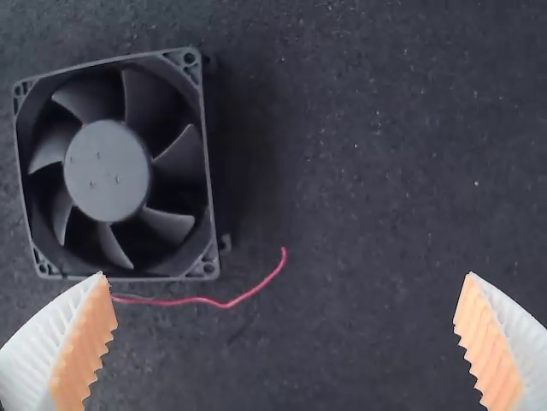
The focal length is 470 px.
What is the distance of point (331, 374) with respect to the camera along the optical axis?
231mm

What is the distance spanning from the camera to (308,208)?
0.210 meters

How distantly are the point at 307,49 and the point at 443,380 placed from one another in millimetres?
183

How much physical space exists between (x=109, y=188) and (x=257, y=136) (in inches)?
2.66

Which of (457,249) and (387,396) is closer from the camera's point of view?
(457,249)

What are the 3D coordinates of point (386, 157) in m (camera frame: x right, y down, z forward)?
(0.047, -0.026, 0.202)

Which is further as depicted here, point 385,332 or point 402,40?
point 385,332

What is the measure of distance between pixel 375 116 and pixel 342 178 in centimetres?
3.1

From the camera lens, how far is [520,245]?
20.7 cm

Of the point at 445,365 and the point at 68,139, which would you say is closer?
the point at 68,139

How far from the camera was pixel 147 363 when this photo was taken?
0.777ft

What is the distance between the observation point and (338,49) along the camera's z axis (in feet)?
0.629

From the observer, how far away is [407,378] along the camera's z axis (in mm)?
230

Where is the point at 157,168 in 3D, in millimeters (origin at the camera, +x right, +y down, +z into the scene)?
(-49, -19, 182)

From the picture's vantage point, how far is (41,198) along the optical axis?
0.192m

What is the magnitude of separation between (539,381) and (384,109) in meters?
0.140

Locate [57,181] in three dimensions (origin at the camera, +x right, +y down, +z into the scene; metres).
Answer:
(-0.100, -0.015, 0.190)

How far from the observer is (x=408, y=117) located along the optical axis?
0.197m

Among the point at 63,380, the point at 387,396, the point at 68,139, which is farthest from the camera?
the point at 387,396

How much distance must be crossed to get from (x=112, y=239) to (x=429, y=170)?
0.142 metres

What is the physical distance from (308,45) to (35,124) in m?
0.127

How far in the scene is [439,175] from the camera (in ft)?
0.663

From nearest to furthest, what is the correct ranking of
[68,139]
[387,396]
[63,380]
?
1. [63,380]
2. [68,139]
3. [387,396]
